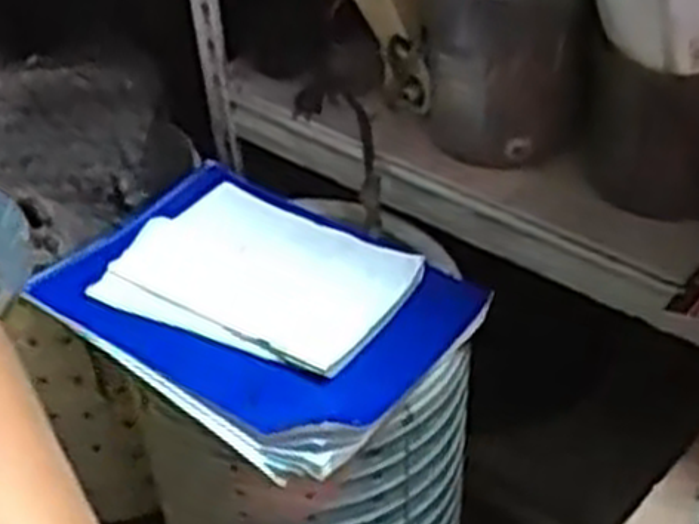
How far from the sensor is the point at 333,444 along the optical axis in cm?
80.0

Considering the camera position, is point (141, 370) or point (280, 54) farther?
point (280, 54)

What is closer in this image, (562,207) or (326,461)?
(326,461)

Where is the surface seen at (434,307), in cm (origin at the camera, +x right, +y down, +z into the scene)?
(6.8, 3.6, 91.6)

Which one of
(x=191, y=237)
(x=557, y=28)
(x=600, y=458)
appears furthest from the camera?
(x=600, y=458)

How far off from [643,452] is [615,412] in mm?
45

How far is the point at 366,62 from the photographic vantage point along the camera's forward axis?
3.505 feet

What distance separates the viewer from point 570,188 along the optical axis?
946mm

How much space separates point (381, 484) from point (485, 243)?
218 mm

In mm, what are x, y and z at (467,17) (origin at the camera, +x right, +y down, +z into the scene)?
(97, -202, 945)

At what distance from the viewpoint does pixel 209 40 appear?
3.531 feet

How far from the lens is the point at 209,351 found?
2.894 feet

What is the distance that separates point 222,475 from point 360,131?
0.326 meters

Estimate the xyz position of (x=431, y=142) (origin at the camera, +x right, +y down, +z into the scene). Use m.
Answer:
(0.073, -0.106, 1.021)

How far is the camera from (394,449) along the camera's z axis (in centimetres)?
90.8

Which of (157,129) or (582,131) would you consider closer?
(582,131)

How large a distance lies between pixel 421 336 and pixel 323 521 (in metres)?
0.171

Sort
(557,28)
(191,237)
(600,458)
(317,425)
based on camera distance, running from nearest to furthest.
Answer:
1. (317,425)
2. (557,28)
3. (191,237)
4. (600,458)

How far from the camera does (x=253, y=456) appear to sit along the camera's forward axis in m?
0.829

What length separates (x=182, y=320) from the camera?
2.981 feet

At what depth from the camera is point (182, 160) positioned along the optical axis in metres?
1.114

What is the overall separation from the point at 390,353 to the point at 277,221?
0.642ft

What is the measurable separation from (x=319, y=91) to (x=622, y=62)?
1.019 feet
